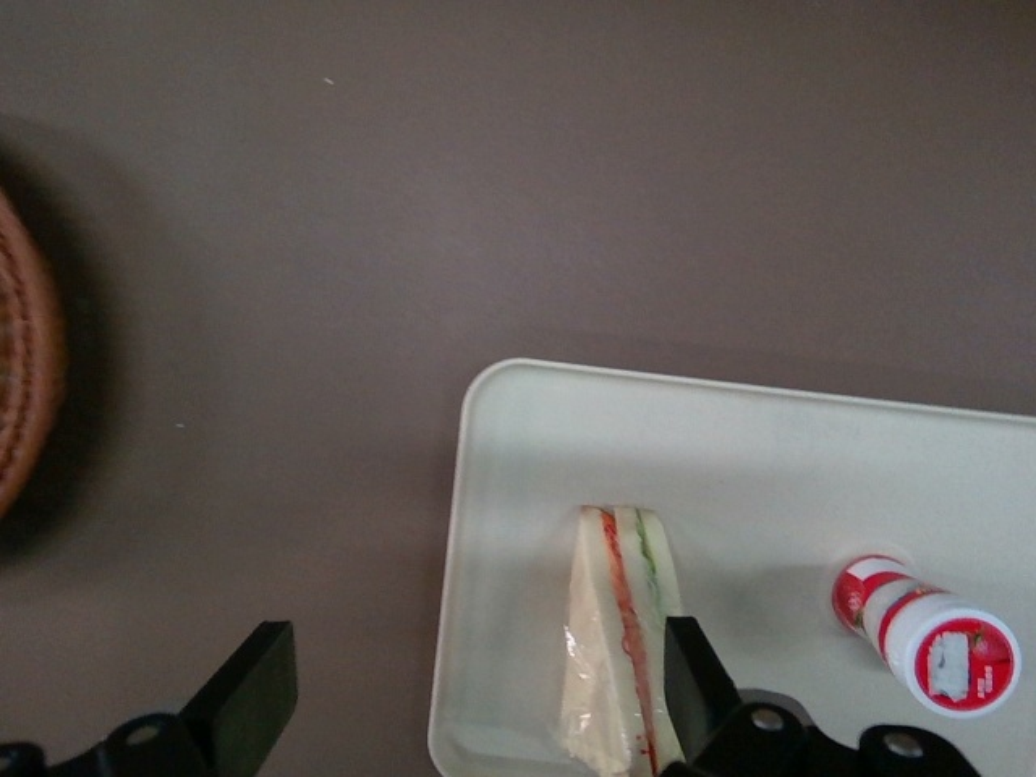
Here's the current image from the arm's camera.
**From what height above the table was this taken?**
approximately 37.0 cm

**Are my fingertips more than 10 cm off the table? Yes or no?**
yes

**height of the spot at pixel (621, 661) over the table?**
approximately 6.6 cm

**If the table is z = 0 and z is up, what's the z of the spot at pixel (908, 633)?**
approximately 7.8 cm

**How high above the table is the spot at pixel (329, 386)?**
approximately 0.0 cm

